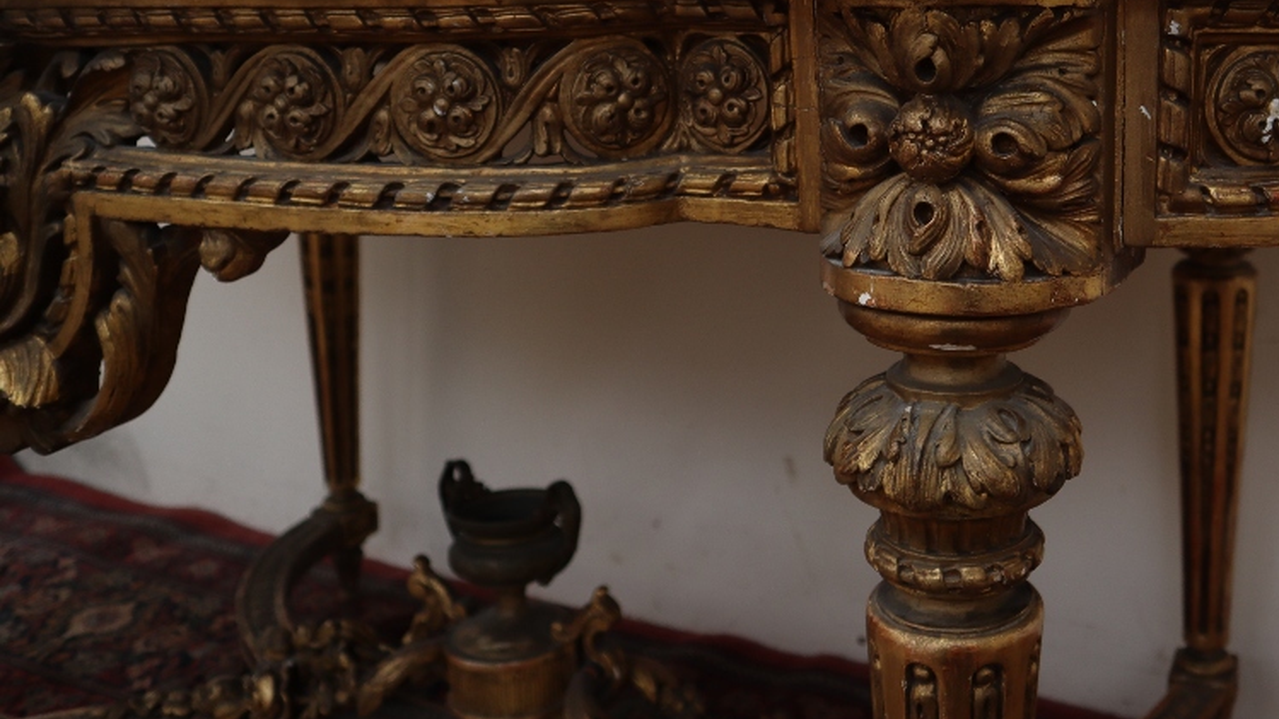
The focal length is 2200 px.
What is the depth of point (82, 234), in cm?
102.9
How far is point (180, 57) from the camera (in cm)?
99.1
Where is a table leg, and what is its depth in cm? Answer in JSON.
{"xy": [1208, 479], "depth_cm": 134.7}
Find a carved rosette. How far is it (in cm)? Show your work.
Pixel: (962, 140)
Edges: (822, 103), (1098, 178)
Apparent size = √((1098 − 822)² + (178 − 103)²) = 286 px
Real size ≈ 11.6 cm
Distance = focal length × real size ÷ apparent size = 2200 × 11.6 ÷ 286 = 89.2 cm
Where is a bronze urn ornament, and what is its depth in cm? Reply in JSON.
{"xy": [508, 629], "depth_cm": 139.1}
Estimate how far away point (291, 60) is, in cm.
96.7
